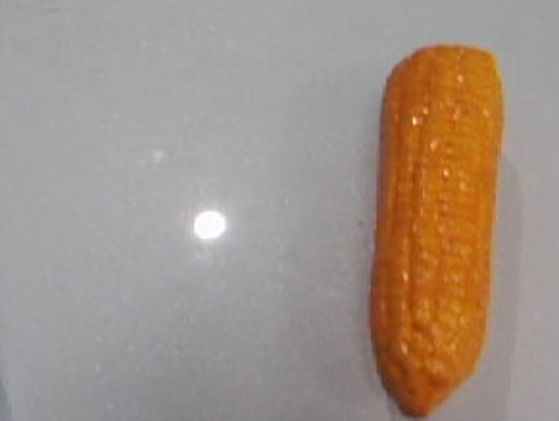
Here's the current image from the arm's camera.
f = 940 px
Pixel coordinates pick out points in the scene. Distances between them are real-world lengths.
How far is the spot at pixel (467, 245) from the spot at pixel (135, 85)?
Around 16.7 cm.

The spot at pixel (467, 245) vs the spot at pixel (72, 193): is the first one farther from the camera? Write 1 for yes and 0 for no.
0

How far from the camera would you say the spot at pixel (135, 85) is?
Around 40.3 cm.

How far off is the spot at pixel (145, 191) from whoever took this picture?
Around 37.5 cm.

